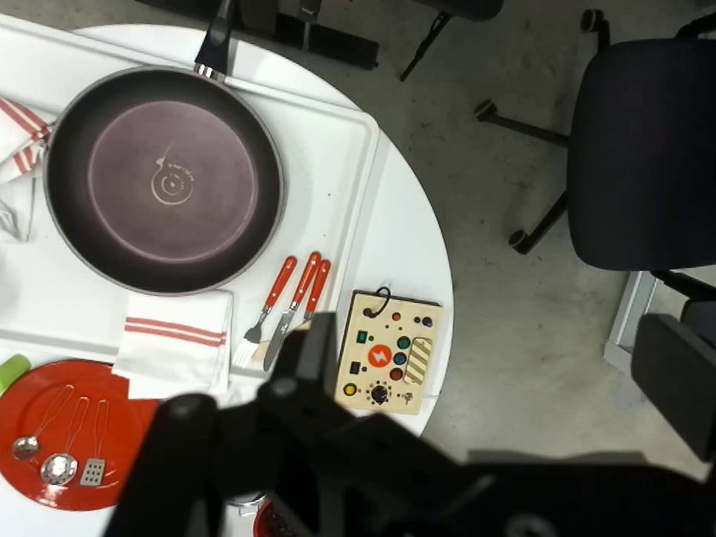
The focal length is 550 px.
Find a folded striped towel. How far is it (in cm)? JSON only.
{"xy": [175, 350], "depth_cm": 84.5}
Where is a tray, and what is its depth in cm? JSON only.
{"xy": [320, 165], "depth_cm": 81.1}
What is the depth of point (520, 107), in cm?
155.3
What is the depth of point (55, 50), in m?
0.726
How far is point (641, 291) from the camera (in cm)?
168.6
